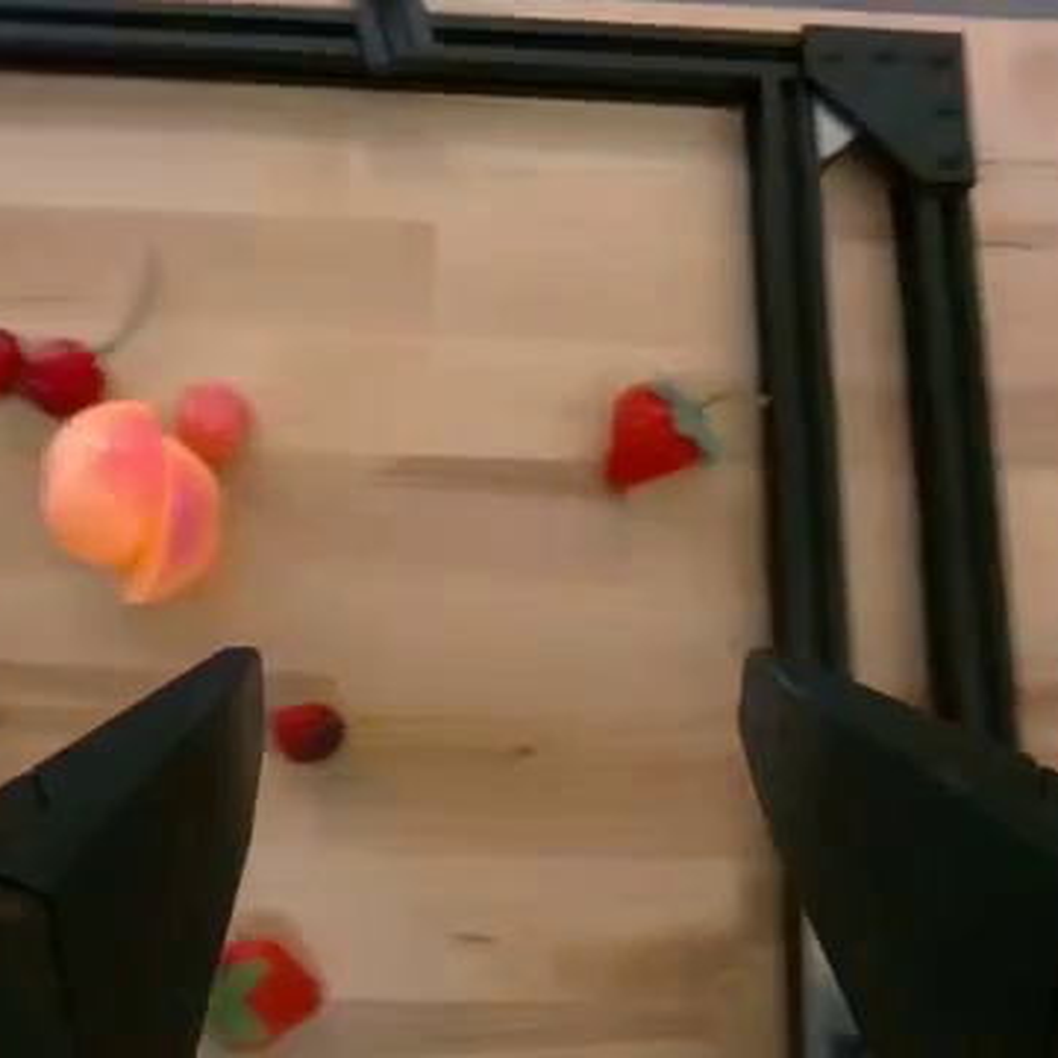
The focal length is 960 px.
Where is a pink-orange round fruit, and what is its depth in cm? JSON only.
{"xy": [133, 495], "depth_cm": 28.6}
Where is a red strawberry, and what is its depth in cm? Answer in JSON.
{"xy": [662, 442], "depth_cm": 31.5}
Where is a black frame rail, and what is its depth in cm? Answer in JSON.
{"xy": [886, 74], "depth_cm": 34.2}
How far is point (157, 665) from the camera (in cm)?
31.6
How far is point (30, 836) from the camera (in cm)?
6.4
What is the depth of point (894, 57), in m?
0.34
